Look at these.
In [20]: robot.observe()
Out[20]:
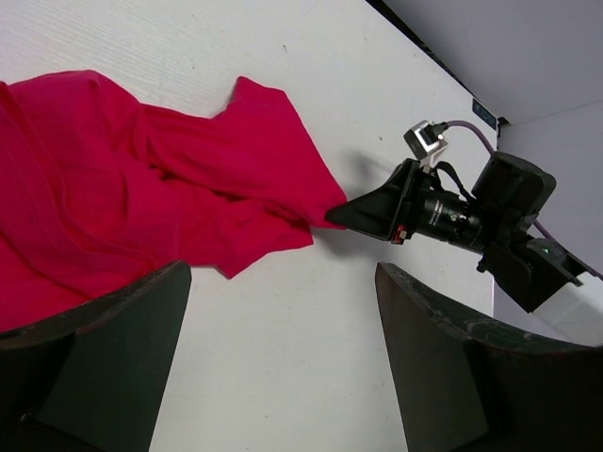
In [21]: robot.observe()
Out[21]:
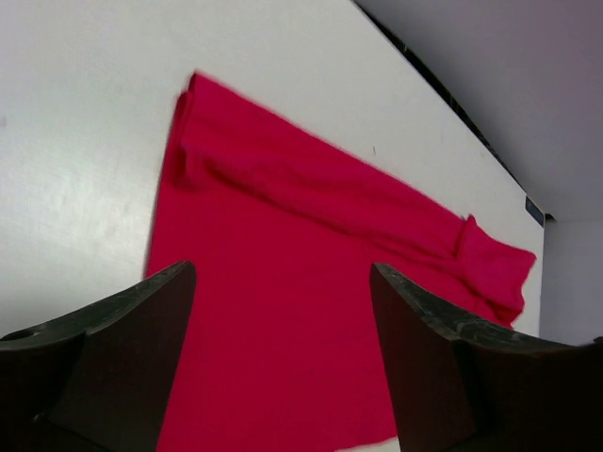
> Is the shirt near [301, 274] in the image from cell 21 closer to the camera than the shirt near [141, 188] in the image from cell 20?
Nope.
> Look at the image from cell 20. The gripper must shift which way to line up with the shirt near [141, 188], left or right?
Left.
